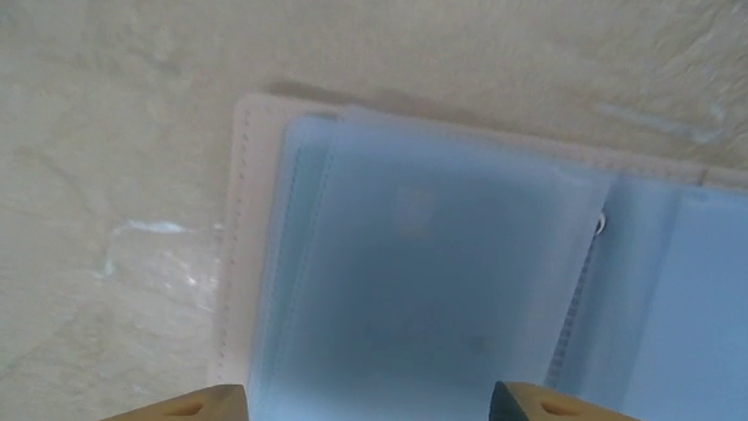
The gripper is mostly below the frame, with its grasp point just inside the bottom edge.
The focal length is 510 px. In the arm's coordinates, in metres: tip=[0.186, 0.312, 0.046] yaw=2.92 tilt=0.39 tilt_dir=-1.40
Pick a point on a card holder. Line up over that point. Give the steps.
Card holder: pixel (437, 304)
Spot straight below the gripper: (391, 353)
Error right in the image ≈ 0.010 m
Error up in the image ≈ 0.013 m
Image right, in the arm's axes = (cos(yaw), sin(yaw)) = (cos(2.92), sin(2.92)) = (-0.976, 0.220)
Image up, in the arm's axes = (-sin(yaw), cos(yaw)) = (-0.220, -0.976)
Move = error right · image right + error up · image up = 0.010 · (-0.976, 0.220) + 0.013 · (-0.220, -0.976) = (-0.013, -0.010) m
New position = tip + move = (0.186, 0.312) + (-0.013, -0.010) = (0.173, 0.302) m
Distance to move = √((-0.013)² + (-0.010)²) = 0.016 m
Lined up before moving (within 0.02 m)? 0.016 < 0.02, so yes
